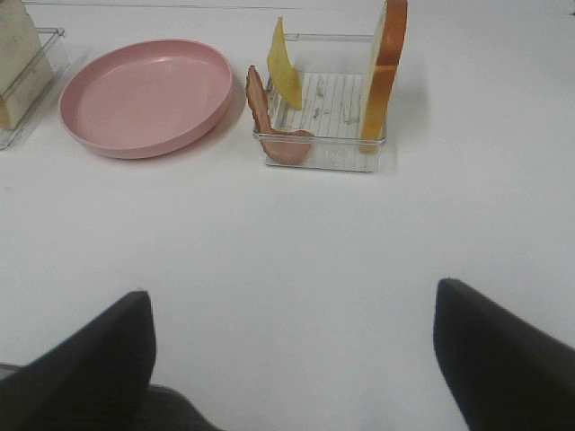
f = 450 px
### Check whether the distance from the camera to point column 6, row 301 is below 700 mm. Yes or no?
Yes.

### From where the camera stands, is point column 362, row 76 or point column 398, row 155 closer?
Point column 398, row 155.

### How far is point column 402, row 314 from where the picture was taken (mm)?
370 mm.

